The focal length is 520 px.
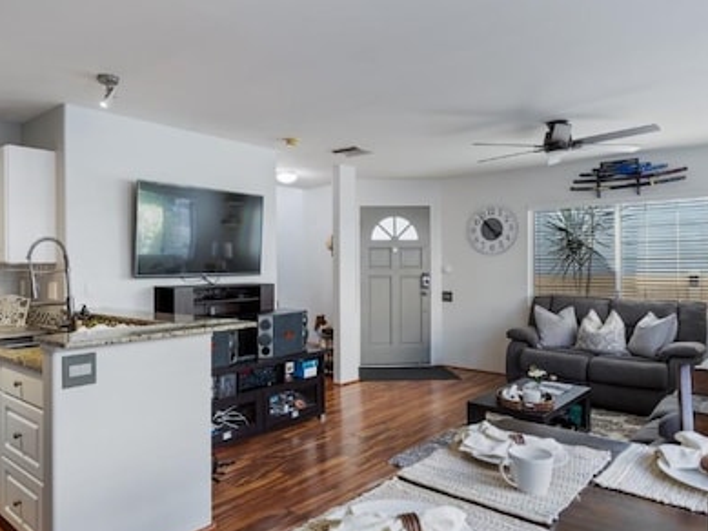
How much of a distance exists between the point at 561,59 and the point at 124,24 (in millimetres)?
2290

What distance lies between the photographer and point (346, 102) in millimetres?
3618

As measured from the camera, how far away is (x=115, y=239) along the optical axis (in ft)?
12.2

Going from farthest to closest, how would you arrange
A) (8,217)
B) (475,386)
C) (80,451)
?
(475,386), (8,217), (80,451)

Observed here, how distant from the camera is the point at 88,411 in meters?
2.05

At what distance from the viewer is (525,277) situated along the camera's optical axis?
21.0 feet

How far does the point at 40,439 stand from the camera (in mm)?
2097

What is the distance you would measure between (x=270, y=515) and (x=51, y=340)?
1.49m

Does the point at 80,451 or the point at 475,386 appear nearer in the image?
the point at 80,451

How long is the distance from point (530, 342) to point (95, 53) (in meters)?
4.66

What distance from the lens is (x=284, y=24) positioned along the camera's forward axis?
2.41 m

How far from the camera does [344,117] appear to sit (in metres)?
3.97

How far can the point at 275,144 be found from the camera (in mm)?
4763

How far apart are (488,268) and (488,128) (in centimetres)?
258

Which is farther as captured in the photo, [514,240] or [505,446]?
[514,240]

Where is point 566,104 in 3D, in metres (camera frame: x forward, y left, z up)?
(3.86, -1.48, 1.14)

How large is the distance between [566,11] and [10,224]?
11.3 feet

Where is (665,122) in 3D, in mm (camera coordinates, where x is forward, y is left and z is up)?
(4447, -2450, 1141)

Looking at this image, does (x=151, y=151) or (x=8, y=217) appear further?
(x=151, y=151)

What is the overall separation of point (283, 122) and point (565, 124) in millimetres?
2151

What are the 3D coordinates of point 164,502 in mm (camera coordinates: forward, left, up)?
(2353, 886, -1103)

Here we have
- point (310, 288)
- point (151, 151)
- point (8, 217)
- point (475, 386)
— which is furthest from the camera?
point (310, 288)

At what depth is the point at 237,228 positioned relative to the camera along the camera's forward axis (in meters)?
4.53
